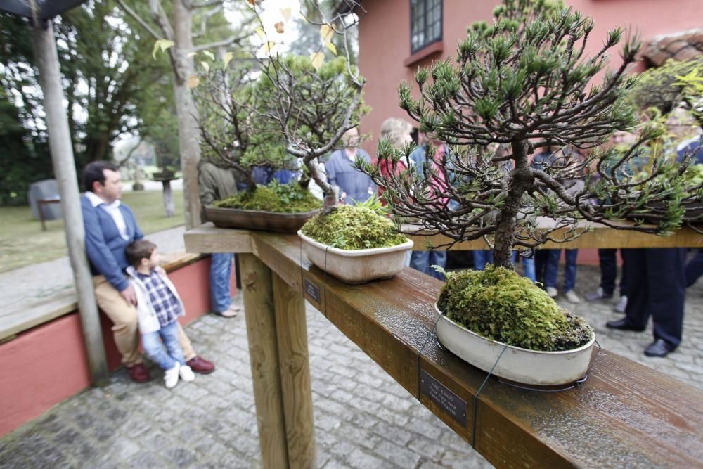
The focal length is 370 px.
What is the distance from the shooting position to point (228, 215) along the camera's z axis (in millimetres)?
2262

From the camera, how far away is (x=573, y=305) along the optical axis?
5109 millimetres

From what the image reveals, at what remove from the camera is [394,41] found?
8.60 m

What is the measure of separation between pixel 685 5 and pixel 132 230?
768cm

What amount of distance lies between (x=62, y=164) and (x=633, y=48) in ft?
13.7

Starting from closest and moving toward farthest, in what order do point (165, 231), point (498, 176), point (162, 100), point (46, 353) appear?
point (498, 176)
point (46, 353)
point (165, 231)
point (162, 100)

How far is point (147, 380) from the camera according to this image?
3.71m

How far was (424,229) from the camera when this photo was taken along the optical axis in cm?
108

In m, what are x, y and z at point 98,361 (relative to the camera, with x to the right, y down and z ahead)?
(-2.46, 1.23, 3.58)

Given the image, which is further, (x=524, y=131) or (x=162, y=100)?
(x=162, y=100)

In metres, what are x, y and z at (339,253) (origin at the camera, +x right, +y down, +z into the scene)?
(-0.04, 0.07, 1.31)

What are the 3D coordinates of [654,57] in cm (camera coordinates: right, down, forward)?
(415, -242, 503)

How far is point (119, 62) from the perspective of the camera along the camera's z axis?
1169 cm

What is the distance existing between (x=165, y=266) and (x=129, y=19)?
31.8ft

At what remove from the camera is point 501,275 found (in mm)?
948

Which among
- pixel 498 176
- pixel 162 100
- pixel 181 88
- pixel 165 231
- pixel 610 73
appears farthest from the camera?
pixel 162 100

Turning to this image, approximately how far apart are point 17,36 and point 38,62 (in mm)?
8872

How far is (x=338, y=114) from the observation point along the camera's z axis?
241cm

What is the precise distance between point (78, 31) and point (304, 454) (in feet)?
43.5

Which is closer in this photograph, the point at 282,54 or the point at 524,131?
the point at 524,131

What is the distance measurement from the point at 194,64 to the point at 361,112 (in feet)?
4.96

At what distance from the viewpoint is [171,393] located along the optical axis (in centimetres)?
352

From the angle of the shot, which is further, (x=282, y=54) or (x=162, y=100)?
(x=162, y=100)
